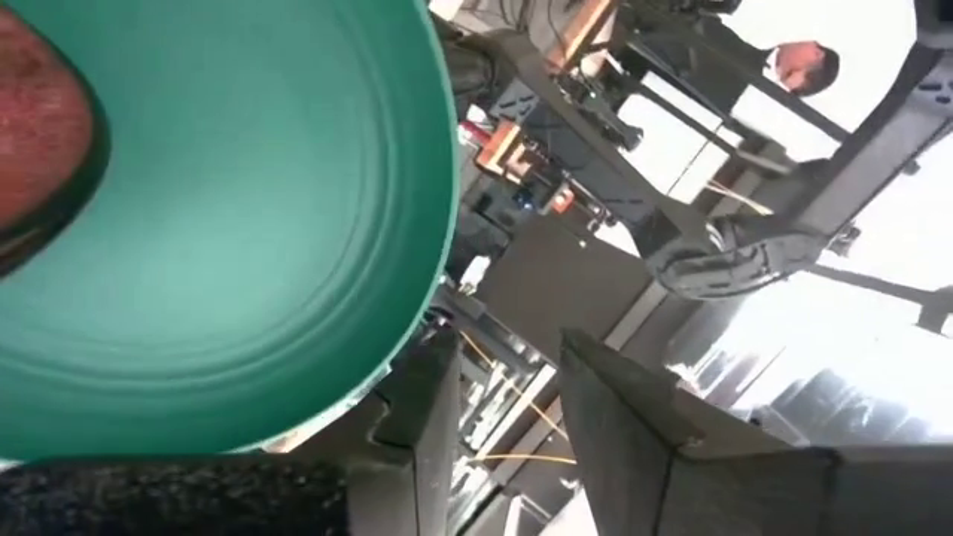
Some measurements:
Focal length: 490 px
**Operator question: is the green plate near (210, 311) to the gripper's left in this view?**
Yes.

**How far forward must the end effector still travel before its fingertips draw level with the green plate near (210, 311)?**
3.4 in.

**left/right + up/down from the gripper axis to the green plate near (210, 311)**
Left: 4.8 in, down: 1.3 in.

